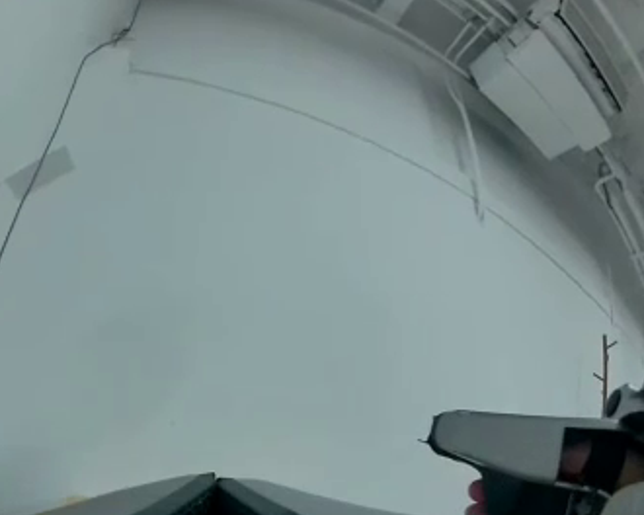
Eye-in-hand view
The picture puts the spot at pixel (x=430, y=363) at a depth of 104 cm.
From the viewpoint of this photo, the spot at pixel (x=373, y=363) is 92 cm away.
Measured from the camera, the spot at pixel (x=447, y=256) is 128 cm away.
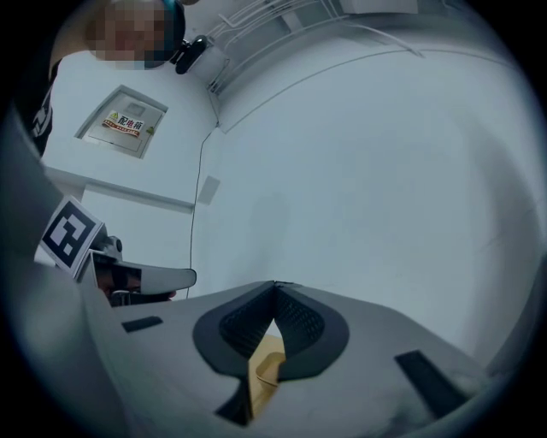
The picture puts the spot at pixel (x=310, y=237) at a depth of 45 cm.
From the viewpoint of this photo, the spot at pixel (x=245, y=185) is 68 cm away.
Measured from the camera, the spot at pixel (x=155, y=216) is 59 cm away.
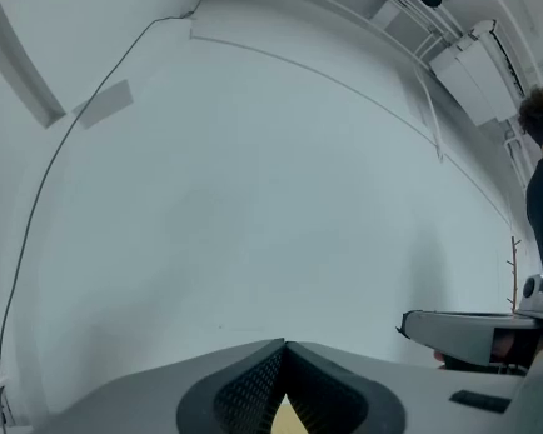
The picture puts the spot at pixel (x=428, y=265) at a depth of 72 cm.
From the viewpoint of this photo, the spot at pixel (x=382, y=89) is 101 cm away.
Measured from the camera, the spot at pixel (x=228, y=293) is 47 cm away.
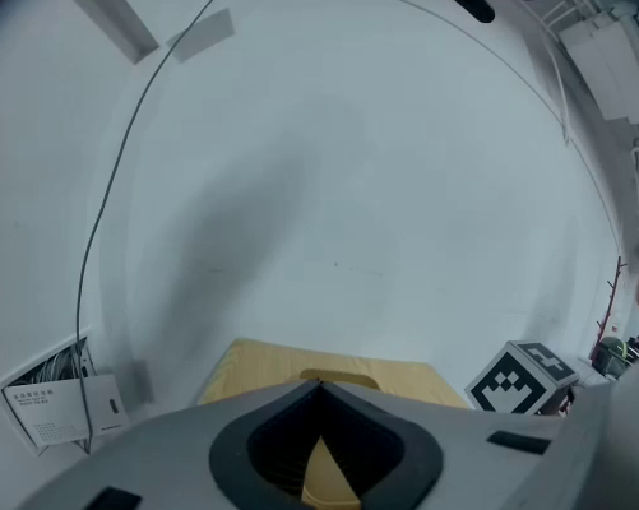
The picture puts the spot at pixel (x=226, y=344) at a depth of 45 cm.
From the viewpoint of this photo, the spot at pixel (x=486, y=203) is 50 cm away.
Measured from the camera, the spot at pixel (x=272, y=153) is 44 cm away.
